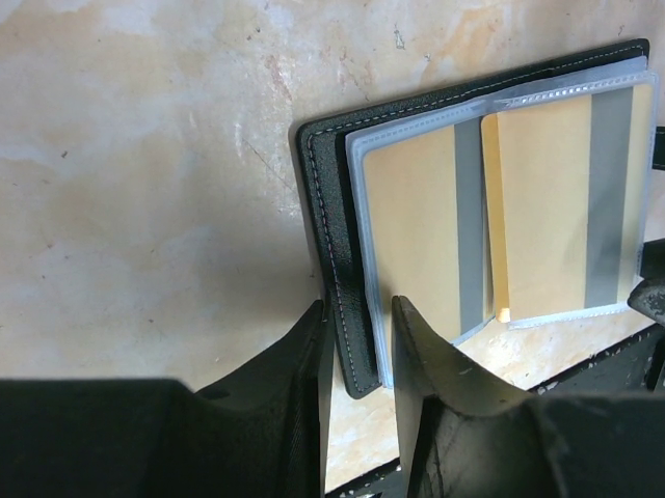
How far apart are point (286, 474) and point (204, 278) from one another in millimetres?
74

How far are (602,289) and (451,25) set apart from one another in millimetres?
113

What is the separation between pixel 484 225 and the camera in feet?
0.527

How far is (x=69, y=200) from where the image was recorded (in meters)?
0.106

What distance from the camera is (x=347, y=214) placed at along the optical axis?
5.39 inches

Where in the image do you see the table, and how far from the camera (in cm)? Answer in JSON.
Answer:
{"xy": [102, 187], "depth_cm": 10.9}

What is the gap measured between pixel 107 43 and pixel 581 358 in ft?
0.923

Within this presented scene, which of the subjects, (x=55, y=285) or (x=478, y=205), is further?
(x=478, y=205)

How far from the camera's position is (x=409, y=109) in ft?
0.439

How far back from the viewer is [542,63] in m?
0.157

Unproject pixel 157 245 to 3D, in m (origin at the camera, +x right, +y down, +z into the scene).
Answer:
(-0.045, -0.001, 0.120)

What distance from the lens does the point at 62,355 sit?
0.119 meters

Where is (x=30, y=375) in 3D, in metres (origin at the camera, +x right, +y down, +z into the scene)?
(-0.076, 0.032, 0.117)

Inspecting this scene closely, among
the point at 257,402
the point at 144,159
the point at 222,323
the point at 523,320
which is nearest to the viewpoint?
the point at 257,402

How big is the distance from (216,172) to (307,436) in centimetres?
7.0

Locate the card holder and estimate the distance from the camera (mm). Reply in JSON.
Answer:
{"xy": [321, 187], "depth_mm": 131}

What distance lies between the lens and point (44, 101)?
9.7cm

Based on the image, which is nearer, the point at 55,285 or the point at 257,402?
the point at 257,402

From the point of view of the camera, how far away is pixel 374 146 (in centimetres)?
12.9
